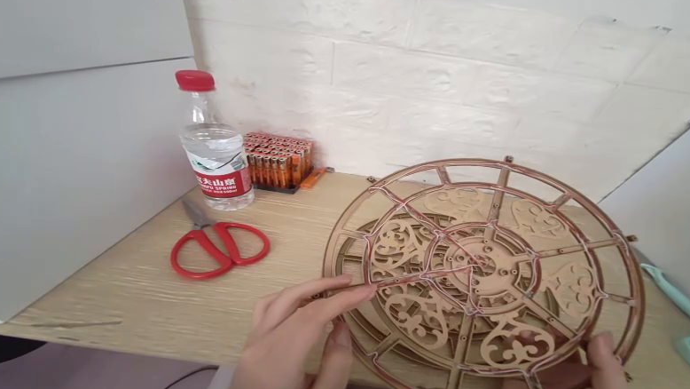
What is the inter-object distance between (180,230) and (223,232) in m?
0.052

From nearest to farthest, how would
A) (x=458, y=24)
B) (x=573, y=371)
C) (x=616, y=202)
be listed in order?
(x=573, y=371), (x=458, y=24), (x=616, y=202)

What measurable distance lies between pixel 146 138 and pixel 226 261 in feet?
0.781

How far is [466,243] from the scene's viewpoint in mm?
233

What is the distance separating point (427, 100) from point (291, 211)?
0.995 feet

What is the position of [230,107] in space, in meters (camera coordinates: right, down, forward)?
(-0.187, -0.193, 0.497)

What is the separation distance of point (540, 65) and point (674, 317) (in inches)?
17.71

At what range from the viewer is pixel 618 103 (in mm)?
363

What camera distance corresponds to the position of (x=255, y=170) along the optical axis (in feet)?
1.487

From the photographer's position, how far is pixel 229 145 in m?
0.348

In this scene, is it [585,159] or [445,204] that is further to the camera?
[585,159]

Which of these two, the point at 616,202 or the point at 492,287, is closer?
the point at 492,287

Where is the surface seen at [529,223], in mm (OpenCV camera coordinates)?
(166, 35, 232)

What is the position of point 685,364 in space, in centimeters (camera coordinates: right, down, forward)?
(34.1, 22.6, 23.9)

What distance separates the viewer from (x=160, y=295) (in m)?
0.301

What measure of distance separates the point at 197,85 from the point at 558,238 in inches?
15.23

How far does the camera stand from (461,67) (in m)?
0.374

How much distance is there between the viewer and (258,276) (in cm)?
32.3

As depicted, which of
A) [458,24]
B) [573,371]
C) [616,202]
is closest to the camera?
[573,371]

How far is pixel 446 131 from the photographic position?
1.461 feet

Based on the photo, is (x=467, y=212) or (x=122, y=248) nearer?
(x=467, y=212)

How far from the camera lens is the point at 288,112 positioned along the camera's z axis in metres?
0.480

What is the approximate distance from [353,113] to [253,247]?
304mm
